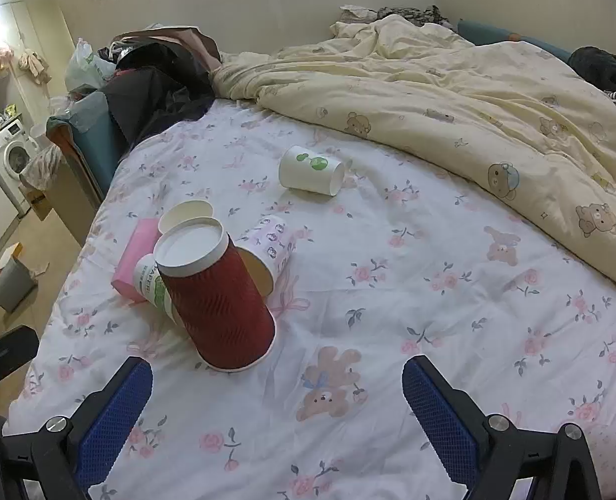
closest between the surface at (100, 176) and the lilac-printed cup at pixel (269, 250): the lilac-printed cup at pixel (269, 250)
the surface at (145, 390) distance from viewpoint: 9.1 cm
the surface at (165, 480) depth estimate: 17.8 cm
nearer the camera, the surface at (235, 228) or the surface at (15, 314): the surface at (235, 228)
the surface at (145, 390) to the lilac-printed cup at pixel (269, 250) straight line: 22.5 cm
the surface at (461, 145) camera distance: 39.8 cm
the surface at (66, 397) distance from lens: 23.1 cm
